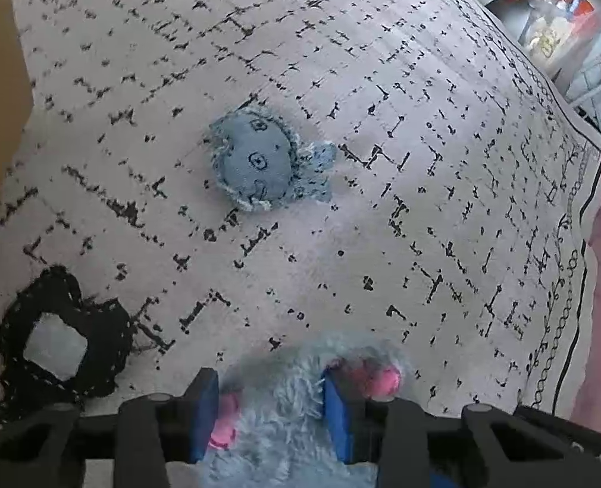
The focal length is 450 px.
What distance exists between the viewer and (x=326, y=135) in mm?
270

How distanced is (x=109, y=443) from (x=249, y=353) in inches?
4.62

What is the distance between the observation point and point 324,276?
232 mm

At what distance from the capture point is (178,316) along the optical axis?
189 mm

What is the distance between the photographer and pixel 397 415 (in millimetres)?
91

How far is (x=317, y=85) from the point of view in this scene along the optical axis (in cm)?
28.1

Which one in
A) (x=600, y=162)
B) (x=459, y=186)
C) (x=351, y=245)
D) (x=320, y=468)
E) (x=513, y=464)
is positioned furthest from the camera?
(x=600, y=162)

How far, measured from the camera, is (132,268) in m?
0.188

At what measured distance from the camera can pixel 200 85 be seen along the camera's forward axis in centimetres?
24.0

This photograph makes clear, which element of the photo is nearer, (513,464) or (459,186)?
(513,464)

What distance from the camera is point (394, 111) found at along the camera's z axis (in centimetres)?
30.9

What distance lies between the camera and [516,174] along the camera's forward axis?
381 millimetres

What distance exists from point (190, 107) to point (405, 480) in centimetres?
21.7

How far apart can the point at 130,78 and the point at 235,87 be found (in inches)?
2.45

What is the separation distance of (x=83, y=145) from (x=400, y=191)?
7.57 inches

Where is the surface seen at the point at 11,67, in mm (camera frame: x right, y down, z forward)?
(-110, -71, 135)

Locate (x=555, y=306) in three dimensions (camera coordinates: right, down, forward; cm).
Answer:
(22.7, 5.1, 34.3)

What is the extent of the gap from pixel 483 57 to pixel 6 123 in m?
0.467

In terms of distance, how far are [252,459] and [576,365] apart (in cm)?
34.1

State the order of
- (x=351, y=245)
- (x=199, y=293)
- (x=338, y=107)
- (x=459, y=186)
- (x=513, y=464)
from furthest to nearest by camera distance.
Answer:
(x=459, y=186)
(x=338, y=107)
(x=351, y=245)
(x=199, y=293)
(x=513, y=464)

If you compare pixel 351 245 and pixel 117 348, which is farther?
pixel 351 245

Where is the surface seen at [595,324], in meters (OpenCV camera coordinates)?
(0.311, 0.078, 0.383)

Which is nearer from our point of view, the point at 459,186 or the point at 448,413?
the point at 448,413
